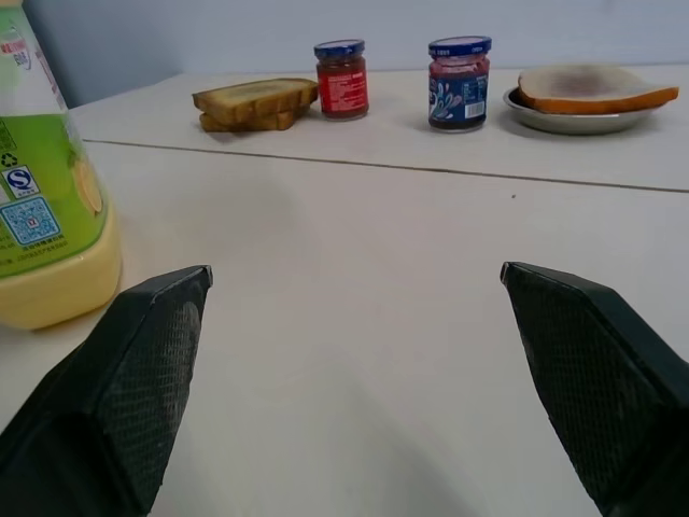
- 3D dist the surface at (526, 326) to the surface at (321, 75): 42.6 centimetres
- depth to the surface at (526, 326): 9.3 centimetres
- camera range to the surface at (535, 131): 38.4 centimetres
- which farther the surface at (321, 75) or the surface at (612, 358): the surface at (321, 75)
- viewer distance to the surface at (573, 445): 7.4 centimetres
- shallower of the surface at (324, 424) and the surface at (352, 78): the surface at (324, 424)
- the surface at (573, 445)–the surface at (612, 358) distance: 2.0 centimetres
